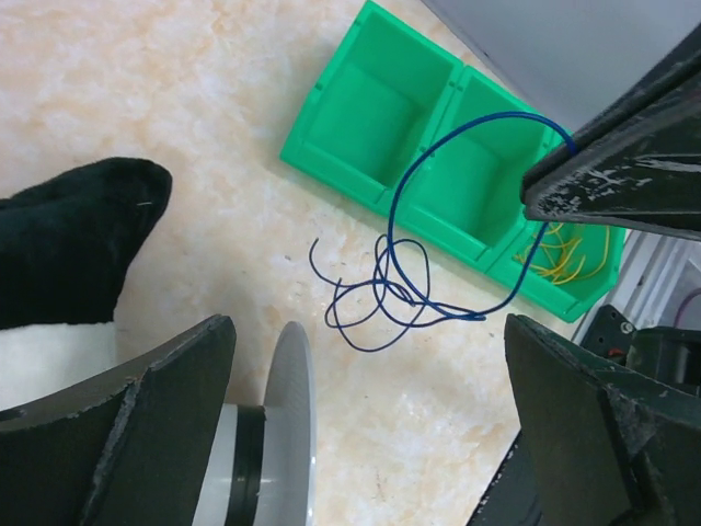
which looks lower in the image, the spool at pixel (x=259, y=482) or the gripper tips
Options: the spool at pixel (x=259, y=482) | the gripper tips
the spool at pixel (x=259, y=482)
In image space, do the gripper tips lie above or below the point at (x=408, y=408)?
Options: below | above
above
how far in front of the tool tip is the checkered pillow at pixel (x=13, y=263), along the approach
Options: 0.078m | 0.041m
0.078m
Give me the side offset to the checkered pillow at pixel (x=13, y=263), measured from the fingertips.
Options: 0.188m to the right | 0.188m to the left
0.188m to the left
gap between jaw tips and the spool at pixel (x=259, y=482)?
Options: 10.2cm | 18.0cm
18.0cm
